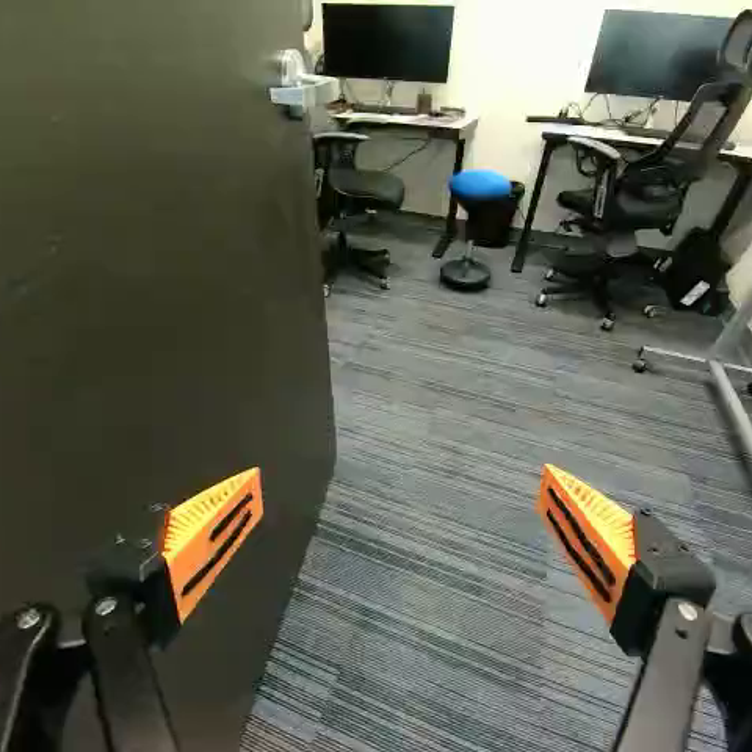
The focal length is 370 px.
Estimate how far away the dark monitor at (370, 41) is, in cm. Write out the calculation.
True size ~ 79.2 cm
Edges: (325, 40), (450, 45)
Size in the image = sqrt((450 - 325)**2 + (45 - 40)**2) = 125 px
Depth = focal length * true size / size in the image = 370 * 79.2 / 125 = 234.4 cm
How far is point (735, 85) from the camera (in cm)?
134.3
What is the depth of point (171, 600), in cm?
12.1
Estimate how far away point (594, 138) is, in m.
1.934
